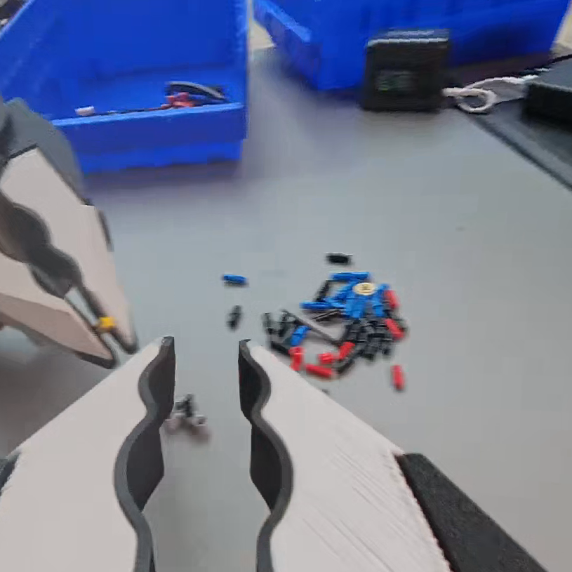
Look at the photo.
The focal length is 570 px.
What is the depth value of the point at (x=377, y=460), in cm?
9.3
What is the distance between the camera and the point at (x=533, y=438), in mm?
283
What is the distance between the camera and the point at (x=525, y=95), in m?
0.587
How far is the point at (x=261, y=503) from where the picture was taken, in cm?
25.0
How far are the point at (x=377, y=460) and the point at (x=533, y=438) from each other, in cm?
22.2
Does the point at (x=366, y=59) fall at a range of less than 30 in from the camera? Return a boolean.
True
